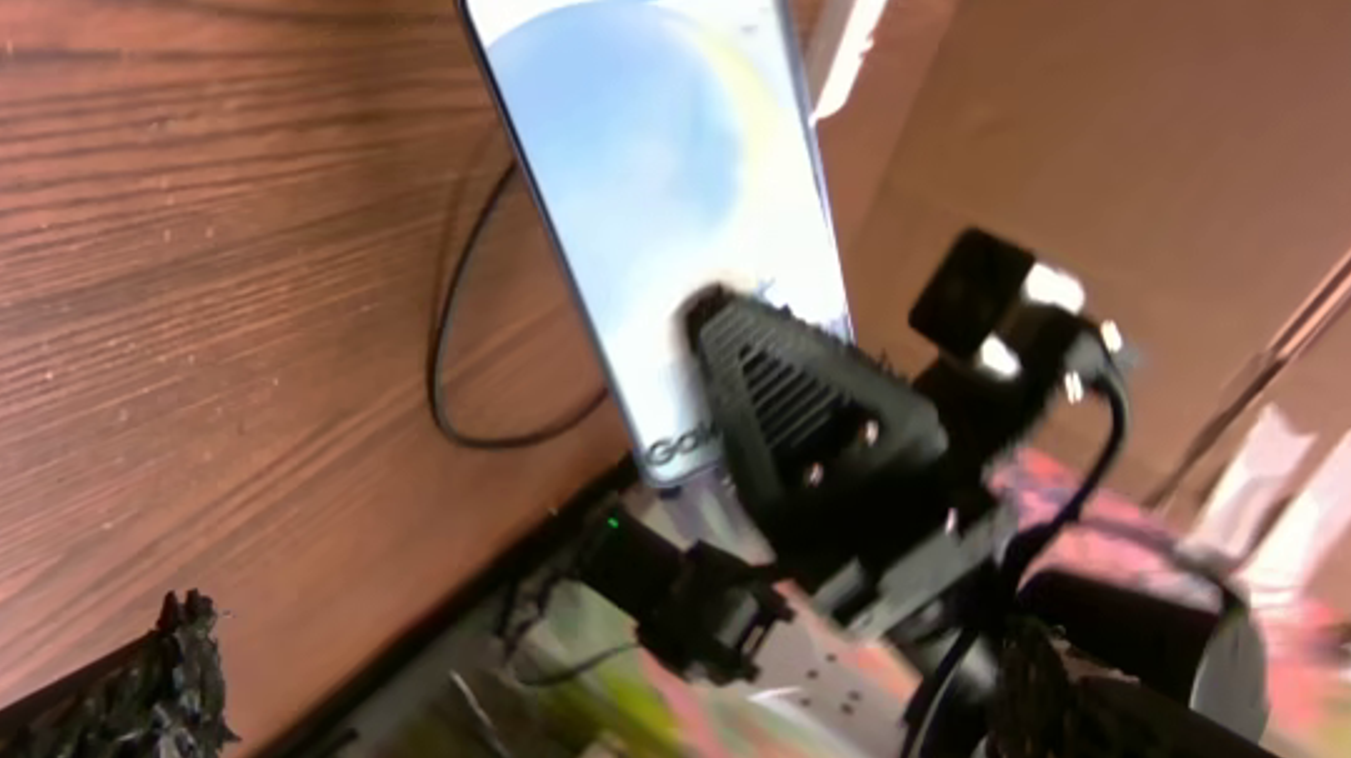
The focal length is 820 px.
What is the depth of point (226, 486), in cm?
29.5
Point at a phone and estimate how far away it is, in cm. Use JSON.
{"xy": [626, 18], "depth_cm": 19.1}
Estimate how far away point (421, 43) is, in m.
0.265
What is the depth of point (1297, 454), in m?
0.814
